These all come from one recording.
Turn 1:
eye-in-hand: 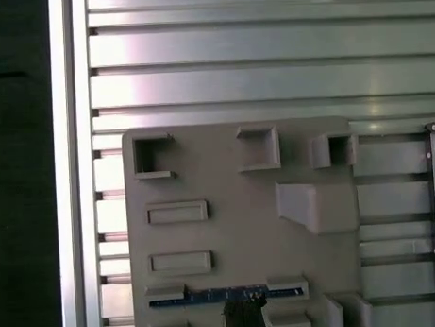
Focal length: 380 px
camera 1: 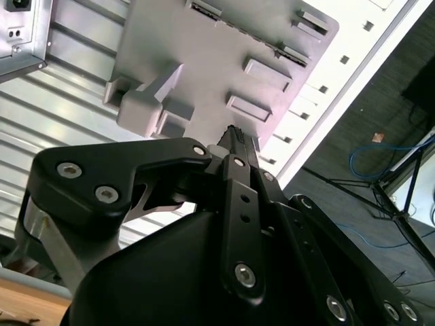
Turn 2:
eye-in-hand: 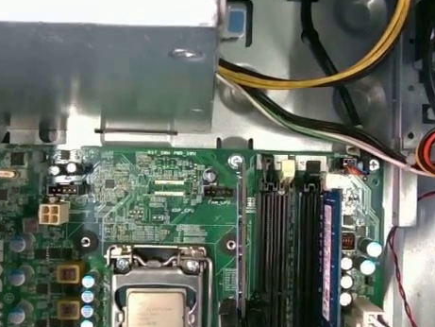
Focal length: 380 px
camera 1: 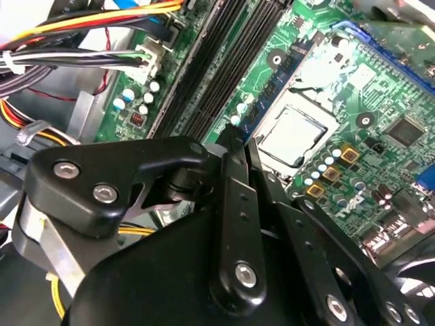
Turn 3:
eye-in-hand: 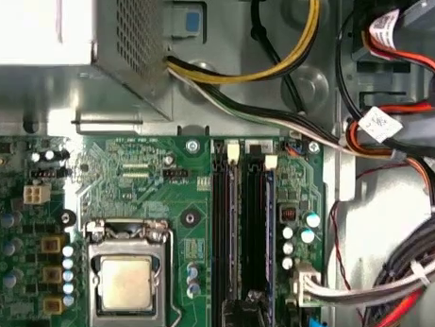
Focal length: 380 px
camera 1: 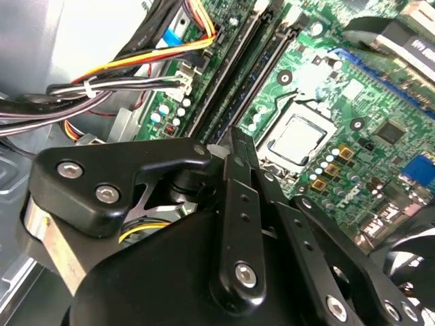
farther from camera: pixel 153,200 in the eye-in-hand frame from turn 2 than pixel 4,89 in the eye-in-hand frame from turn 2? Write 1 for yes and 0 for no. 1
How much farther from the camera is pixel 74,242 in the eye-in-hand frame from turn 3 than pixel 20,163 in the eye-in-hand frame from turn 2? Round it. 3 cm
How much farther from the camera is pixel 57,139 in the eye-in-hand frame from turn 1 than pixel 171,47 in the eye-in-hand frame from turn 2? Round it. 29 cm
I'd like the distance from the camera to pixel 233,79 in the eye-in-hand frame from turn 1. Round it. 36 cm
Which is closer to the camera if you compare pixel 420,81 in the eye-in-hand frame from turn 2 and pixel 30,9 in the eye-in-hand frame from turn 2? pixel 30,9 in the eye-in-hand frame from turn 2
